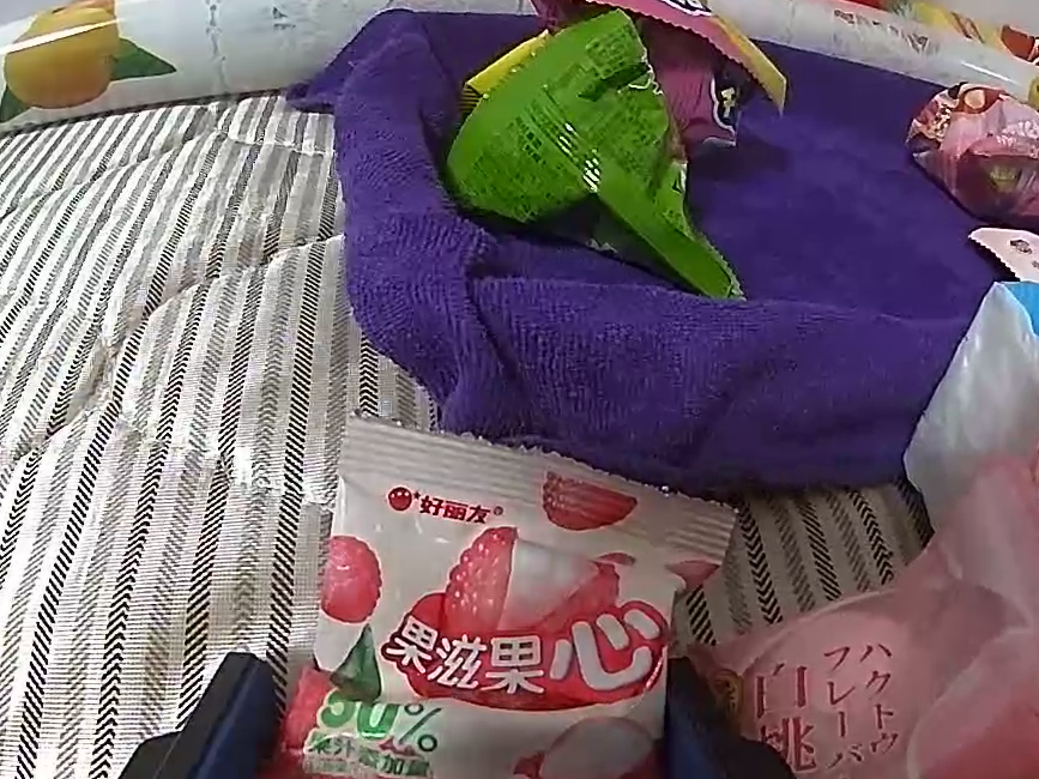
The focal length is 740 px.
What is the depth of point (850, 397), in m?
0.13
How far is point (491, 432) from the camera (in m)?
0.12
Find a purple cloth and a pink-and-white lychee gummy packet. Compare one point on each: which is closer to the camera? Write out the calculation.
Purple cloth: pixel (793, 384), depth ~ 12.9 cm
Pink-and-white lychee gummy packet: pixel (473, 713), depth ~ 10.3 cm
Compare the depths: 10.3 < 12.9
Closer: pink-and-white lychee gummy packet
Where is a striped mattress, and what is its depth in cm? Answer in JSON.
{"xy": [28, 465], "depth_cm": 15.1}
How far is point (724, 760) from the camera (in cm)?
8.6
